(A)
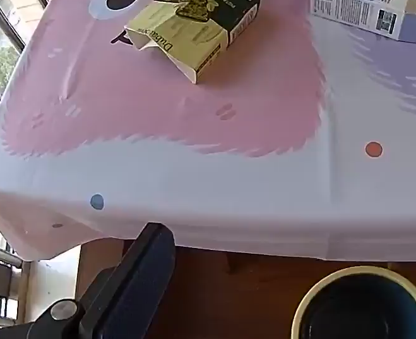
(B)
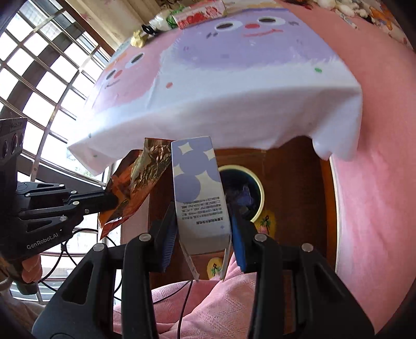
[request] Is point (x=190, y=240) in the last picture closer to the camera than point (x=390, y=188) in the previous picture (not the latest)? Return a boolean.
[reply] true
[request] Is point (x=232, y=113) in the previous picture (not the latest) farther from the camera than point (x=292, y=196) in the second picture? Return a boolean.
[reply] false
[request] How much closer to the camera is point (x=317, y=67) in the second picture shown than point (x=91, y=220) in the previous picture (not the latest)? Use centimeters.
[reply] 10.3 centimeters
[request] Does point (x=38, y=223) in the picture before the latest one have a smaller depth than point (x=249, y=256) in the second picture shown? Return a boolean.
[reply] false
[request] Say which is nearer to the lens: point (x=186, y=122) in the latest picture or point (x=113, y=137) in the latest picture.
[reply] point (x=186, y=122) in the latest picture
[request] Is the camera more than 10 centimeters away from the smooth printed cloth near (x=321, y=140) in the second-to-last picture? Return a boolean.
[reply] true
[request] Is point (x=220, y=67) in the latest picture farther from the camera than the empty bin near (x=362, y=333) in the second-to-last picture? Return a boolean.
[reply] false
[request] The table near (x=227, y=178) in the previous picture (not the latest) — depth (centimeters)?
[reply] 25.2 centimeters
